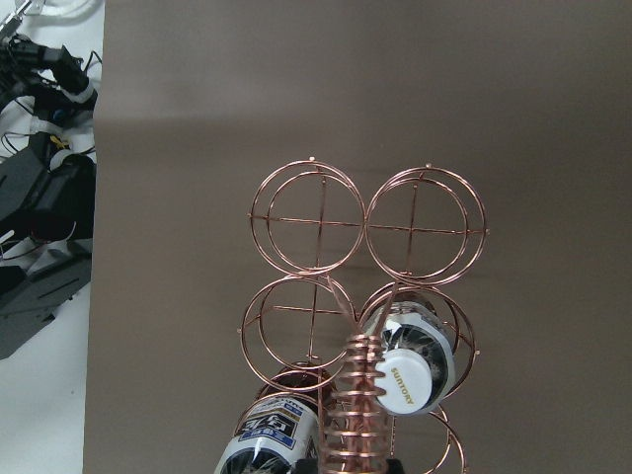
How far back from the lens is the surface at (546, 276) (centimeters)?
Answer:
approx. 49.6 centimeters
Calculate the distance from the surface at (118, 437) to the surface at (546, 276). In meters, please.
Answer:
approx. 0.528 meters
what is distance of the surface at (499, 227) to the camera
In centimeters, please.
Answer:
approx. 50.3 centimeters
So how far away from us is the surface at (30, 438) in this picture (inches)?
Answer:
approx. 26.5 inches
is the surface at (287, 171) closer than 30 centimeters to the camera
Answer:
no
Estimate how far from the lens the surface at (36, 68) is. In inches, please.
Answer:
approx. 22.6 inches
